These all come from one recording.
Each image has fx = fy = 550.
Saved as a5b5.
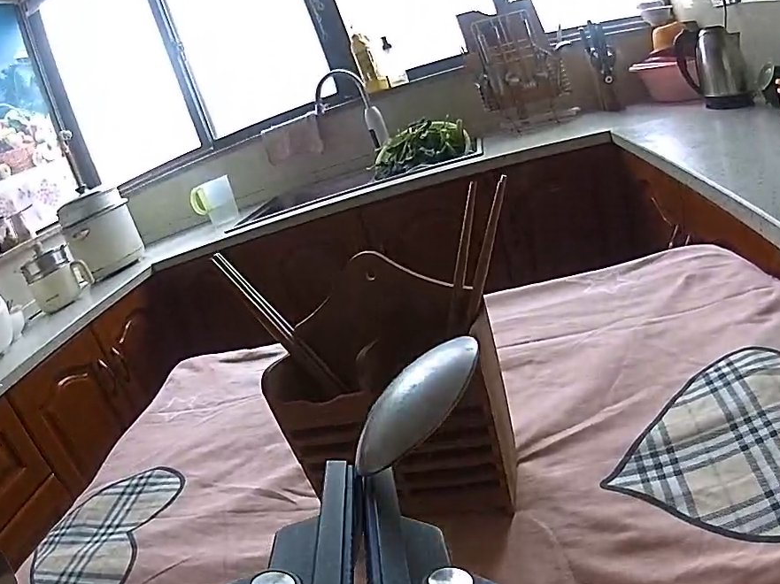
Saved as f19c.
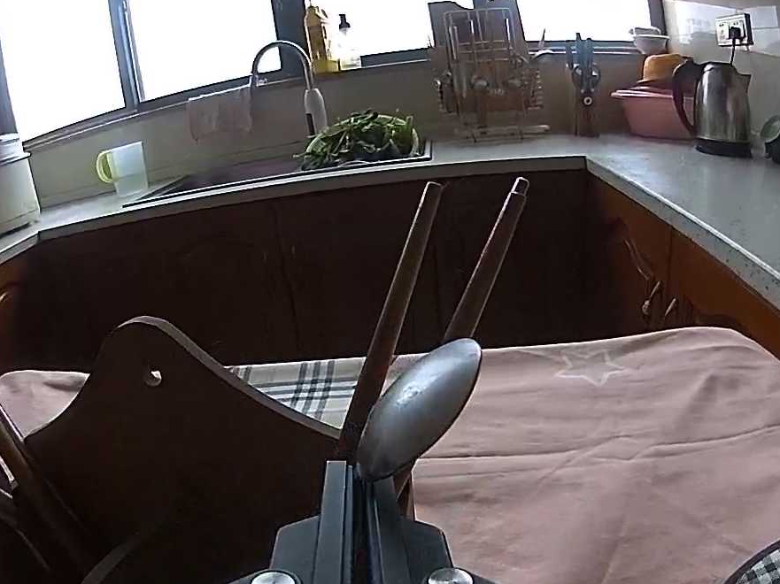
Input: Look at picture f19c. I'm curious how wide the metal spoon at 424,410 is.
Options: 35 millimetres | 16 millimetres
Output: 16 millimetres
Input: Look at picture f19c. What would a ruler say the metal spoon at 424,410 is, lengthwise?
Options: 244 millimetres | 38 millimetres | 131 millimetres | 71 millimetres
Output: 38 millimetres
